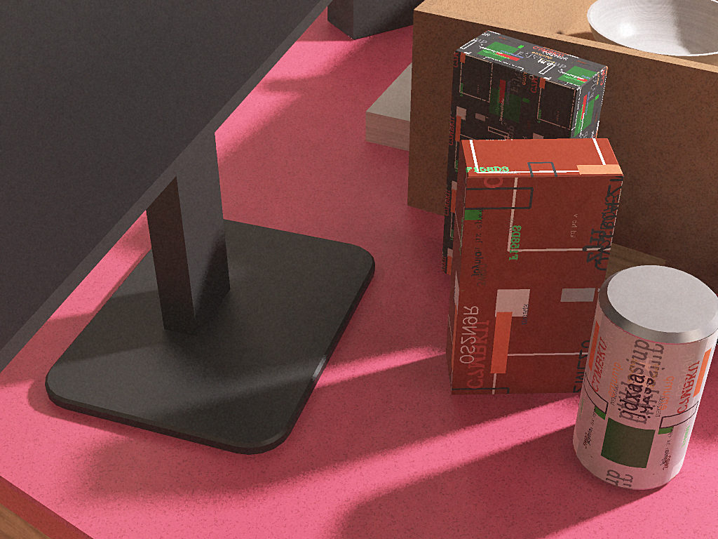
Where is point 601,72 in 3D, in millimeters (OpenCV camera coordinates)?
(152, -123, 643)

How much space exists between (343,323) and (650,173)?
0.241 meters

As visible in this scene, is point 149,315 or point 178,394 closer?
point 178,394

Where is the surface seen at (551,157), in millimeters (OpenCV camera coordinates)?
(109, -64, 583)

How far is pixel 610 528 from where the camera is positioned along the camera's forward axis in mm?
583

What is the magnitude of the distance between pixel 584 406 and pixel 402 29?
0.629 metres

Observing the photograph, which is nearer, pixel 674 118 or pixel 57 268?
pixel 57 268

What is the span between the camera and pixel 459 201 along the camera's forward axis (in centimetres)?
60.6

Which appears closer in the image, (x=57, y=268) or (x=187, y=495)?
(x=57, y=268)

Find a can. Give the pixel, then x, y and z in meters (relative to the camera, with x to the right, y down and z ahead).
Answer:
(644, 375), at (0.153, 0.057, 0.548)

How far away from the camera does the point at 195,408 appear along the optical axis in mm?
646

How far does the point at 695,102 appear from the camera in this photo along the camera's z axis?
0.681 m

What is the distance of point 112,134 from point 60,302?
89 millimetres

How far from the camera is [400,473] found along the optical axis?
0.616m

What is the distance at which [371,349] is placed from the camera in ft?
2.312

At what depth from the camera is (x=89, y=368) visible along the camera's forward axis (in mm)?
675

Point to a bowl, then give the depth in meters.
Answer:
[659,27], 1.080 meters

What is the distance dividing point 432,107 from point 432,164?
50mm

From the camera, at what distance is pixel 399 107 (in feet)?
3.008
